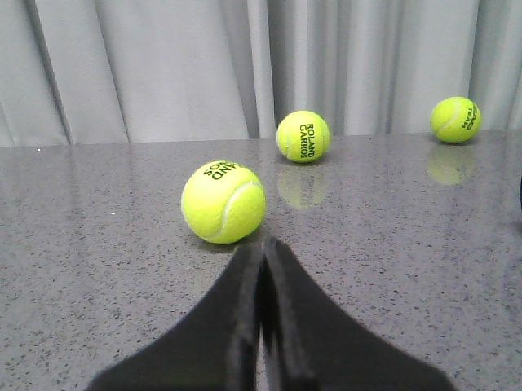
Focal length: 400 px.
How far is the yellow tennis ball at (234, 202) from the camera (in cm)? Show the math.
Physical size ≈ 6.7 cm
Opposite edges: (181, 202), (265, 202)
Size in pixels = 265 − 181 = 84 px
Distance from the camera = focal length × physical size / size in pixels = 400 × 6.7 / 84 = 31.9 cm
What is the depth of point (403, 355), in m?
0.06
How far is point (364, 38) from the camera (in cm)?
59.9
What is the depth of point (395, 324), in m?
0.24
